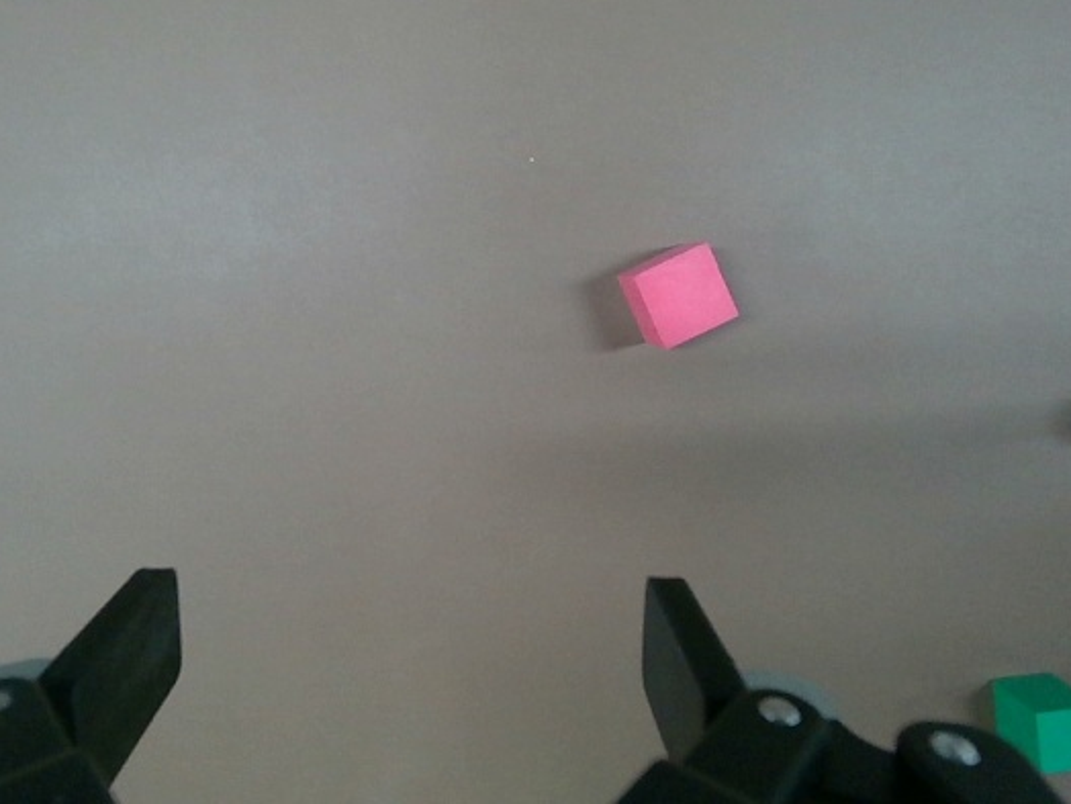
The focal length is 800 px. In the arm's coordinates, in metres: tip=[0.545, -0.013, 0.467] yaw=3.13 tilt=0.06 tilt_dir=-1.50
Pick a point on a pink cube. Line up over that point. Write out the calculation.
Pink cube: pixel (679, 295)
Spot straight below the gripper: (454, 383)
Error right in the image ≈ 0.164 m
Error up in the image ≈ 0.066 m
Image right, in the arm's axes = (cos(yaw), sin(yaw)) = (cos(3.13), sin(3.13)) = (-1.000, 0.012)
Image up, in the arm's axes = (-sin(yaw), cos(yaw)) = (-0.012, -1.000)
Move = error right · image right + error up · image up = 0.164 · (-1.000, 0.012) + 0.066 · (-0.012, -1.000) = (-0.165, -0.064) m
Target = tip + move = (0.545, -0.013) + (-0.165, -0.064) = (0.380, -0.077) m
Distance to move = √((-0.165)² + (-0.064)²) = 0.177 m
Lined up to begin with (within 0.02 m)? 0.177 ≥ 0.02, so no
